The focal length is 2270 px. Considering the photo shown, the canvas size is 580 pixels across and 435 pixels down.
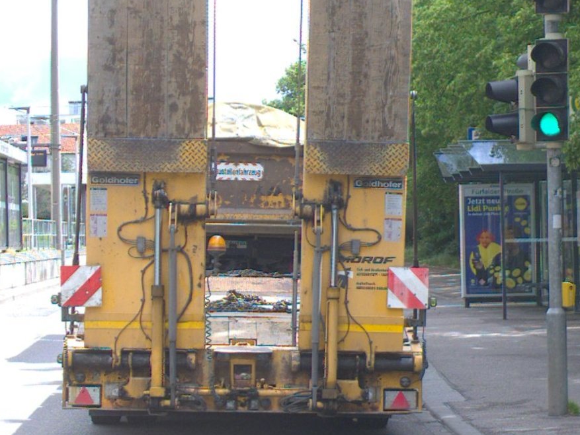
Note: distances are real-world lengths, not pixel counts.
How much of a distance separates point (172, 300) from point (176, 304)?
0.25ft

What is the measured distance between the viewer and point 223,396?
50.7 ft

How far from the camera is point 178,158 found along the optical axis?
597 inches

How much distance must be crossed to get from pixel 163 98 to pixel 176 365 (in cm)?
179

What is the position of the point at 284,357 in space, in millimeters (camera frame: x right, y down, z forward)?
(-43, 951, 15457)

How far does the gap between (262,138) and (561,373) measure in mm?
5652

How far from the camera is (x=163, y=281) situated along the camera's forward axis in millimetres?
15313

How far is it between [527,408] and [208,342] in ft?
14.7

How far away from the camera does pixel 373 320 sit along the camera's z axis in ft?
50.5

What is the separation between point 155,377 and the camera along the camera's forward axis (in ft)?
50.8

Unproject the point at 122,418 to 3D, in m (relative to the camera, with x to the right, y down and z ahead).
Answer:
(-1.24, 1.48, 16.72)

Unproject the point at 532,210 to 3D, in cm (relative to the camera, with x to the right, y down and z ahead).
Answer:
(428, -12, 4003)

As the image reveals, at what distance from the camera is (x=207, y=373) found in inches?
606

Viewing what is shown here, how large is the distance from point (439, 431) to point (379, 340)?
866 millimetres

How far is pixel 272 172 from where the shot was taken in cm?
2646

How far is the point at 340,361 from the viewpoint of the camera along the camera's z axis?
1529 centimetres

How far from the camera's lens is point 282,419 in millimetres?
15423

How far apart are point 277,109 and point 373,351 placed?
1161 cm
